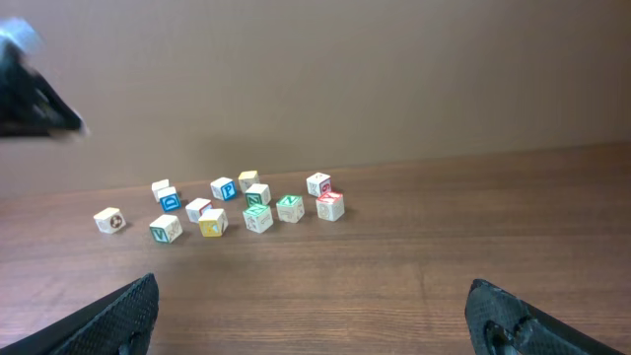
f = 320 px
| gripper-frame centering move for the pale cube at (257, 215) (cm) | left: 8 / down: 17 |
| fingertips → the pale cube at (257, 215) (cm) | 37 |
